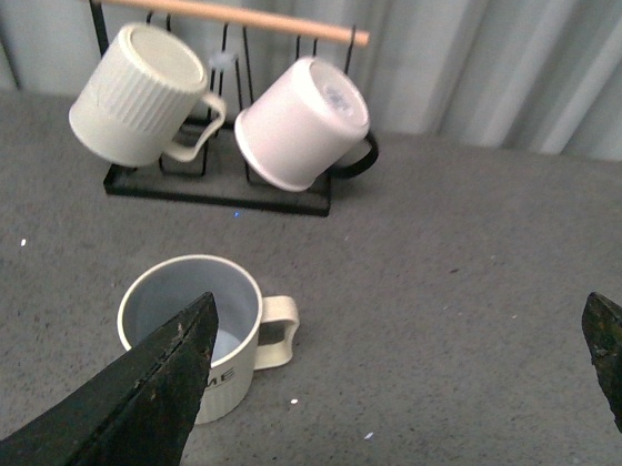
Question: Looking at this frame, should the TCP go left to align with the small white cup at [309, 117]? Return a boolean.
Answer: true

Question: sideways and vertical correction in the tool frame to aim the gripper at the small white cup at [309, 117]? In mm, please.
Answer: 47 millimetres to the left, then 48 millimetres down

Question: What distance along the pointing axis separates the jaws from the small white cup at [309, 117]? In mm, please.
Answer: 271 millimetres

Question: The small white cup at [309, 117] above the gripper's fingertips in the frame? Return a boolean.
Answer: true

